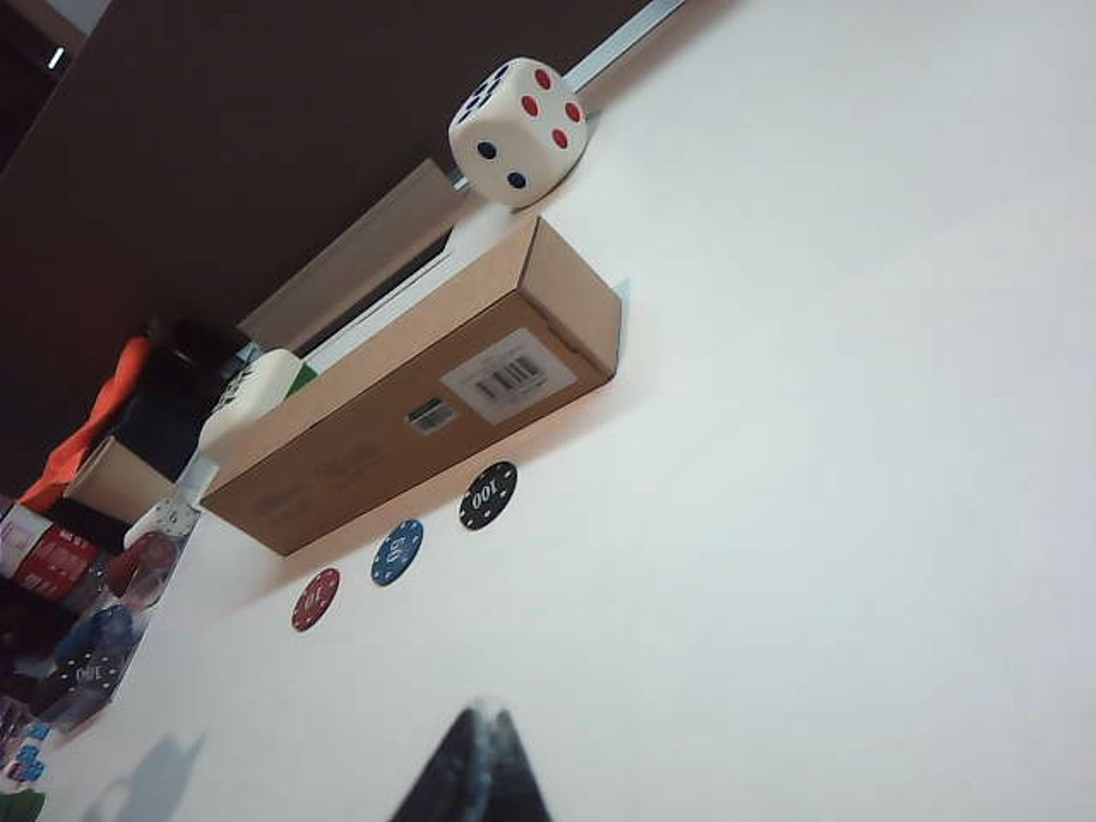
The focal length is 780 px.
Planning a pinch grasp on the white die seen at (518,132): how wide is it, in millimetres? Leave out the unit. 111
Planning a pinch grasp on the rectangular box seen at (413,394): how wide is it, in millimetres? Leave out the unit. 92
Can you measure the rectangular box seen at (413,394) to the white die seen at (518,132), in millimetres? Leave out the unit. 270
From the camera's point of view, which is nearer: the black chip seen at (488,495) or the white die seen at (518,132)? black chip
